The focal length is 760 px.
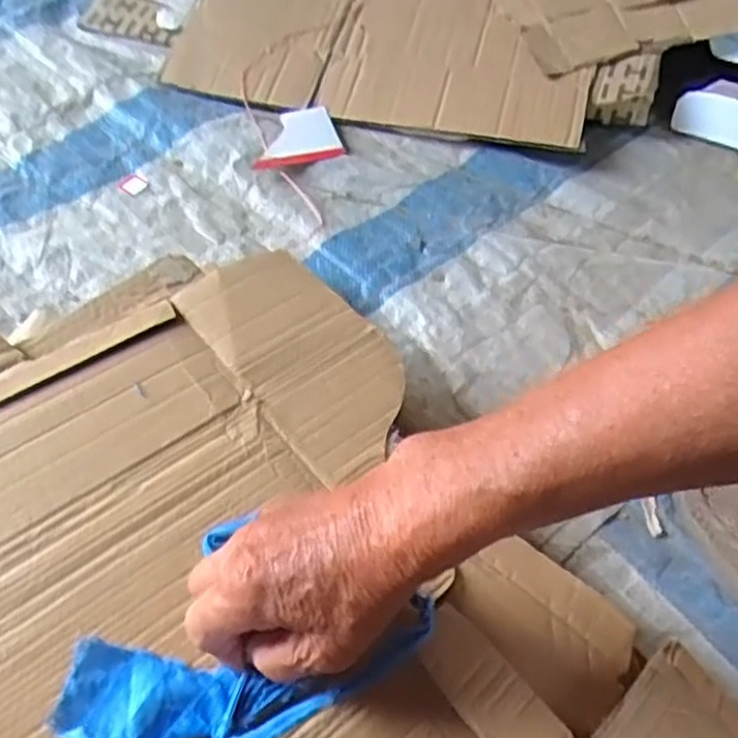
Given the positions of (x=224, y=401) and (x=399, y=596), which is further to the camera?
(x=224, y=401)

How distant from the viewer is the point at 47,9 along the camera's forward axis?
1.022 meters

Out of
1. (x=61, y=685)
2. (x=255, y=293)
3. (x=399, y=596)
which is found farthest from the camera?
(x=255, y=293)

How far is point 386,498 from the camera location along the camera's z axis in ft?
1.134

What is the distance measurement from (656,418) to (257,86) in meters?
0.755

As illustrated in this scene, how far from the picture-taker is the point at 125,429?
0.492 meters

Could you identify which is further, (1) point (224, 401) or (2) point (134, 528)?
(1) point (224, 401)

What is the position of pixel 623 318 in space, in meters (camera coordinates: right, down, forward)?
(0.241, -0.048, 0.717)

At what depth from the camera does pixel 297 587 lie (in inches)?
13.66

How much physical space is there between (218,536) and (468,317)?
0.355 meters

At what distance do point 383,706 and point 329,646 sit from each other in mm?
86

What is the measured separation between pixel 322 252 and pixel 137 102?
12.48 inches

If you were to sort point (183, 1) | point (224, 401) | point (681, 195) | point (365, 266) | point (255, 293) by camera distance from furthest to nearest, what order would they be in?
point (183, 1)
point (681, 195)
point (365, 266)
point (255, 293)
point (224, 401)

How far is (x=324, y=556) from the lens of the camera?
13.62 inches

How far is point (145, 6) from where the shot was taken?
39.35 inches

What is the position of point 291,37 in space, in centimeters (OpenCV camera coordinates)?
(-9.8, -41.8, 95.5)

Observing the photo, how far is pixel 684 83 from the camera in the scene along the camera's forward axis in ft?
2.837

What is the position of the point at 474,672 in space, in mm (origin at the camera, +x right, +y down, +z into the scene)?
(57, 163, 407)

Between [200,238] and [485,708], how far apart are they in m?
0.529

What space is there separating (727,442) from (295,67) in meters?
0.805

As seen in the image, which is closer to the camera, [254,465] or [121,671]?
[121,671]

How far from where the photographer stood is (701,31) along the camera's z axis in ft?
2.846

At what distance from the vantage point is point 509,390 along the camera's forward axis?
663 millimetres
